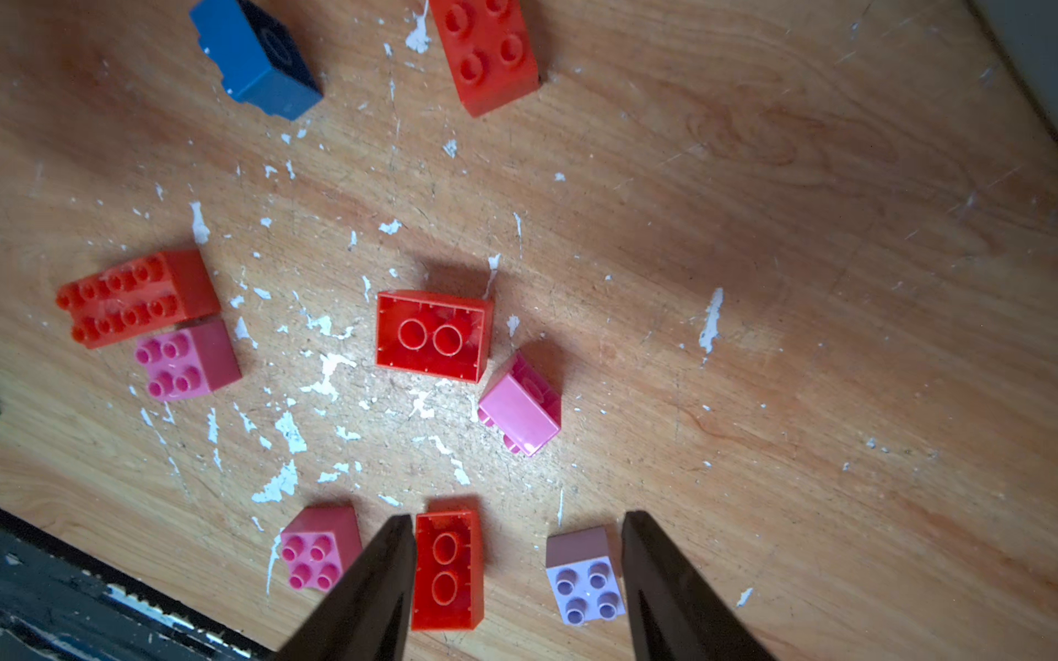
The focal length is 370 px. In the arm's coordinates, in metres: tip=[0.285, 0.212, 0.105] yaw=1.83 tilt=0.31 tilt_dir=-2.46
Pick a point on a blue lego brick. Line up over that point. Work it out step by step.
Blue lego brick: pixel (244, 39)
Spot straight below the gripper: (539, 425)
Offset right in the picture ≈ -0.113 m
Offset up in the picture ≈ 0.139 m
Picture right, in the arm's axes = (cos(yaw), sin(yaw)) = (cos(1.83), sin(1.83)) = (-0.256, 0.967)
Picture up, in the arm's axes = (-sin(yaw), cos(yaw)) = (-0.967, -0.256)
Move = offset right × picture right + offset up × picture up = -0.113 × (-0.256, 0.967) + 0.139 × (-0.967, -0.256) = (-0.105, -0.145) m
Target = tip + move = (0.285, 0.212) + (-0.105, -0.145) = (0.180, 0.067) m
Distance to move = √((-0.105)² + (-0.145)²) = 0.179 m
Lined up before moving (within 0.02 m)? 0.179 ≥ 0.02, so no
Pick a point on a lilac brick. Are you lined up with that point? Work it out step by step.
Lilac brick: pixel (582, 576)
Spot straight below the gripper: (539, 425)
Offset right in the picture ≈ 0.020 m
Offset up in the picture ≈ -0.080 m
Picture right, in the arm's axes = (cos(yaw), sin(yaw)) = (cos(1.83), sin(1.83)) = (-0.256, 0.967)
Picture up, in the arm's axes = (-sin(yaw), cos(yaw)) = (-0.967, -0.256)
Move = offset right × picture right + offset up × picture up = 0.020 × (-0.256, 0.967) + (-0.080) × (-0.967, -0.256) = (0.072, 0.040) m
Target = tip + move = (0.285, 0.212) + (0.072, 0.040) = (0.357, 0.252) m
Distance to move = √(0.072² + 0.040²) = 0.082 m
Lined up (within 0.02 m)? 0.082 ≥ 0.02, so no
